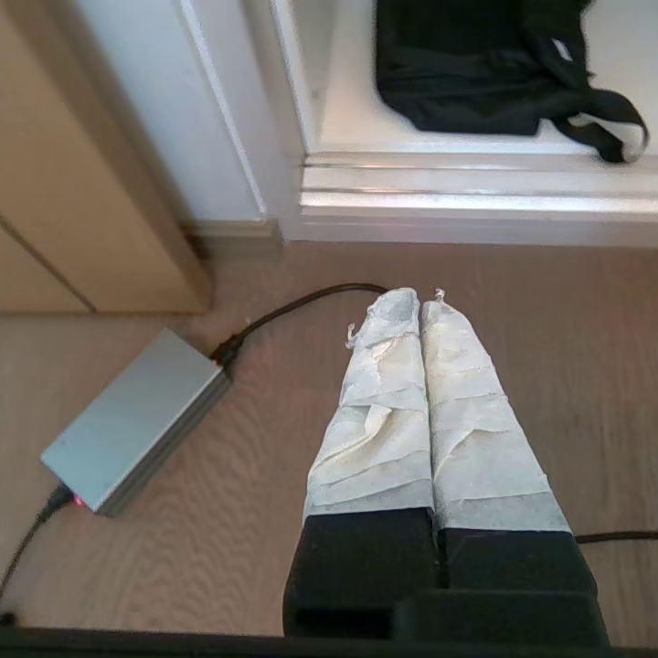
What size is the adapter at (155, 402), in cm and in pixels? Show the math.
Real size ≈ 21.7 cm
Endpoints: (72, 491), (202, 354)
Size in the image = sqrt((202 - 72)^2 + (491 - 354)^2) = 189 px
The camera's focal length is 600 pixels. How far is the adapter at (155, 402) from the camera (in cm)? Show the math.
Depth = focal length * real size / size in the image = 600 * 21.7 / 189 = 68.9 cm
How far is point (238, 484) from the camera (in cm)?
73.2
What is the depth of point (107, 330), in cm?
83.8
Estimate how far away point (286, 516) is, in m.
0.712
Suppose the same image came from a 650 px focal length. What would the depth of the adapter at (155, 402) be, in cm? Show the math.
Depth = focal length * real size / size in the image = 650 * 21.7 / 189 = 74.6 cm
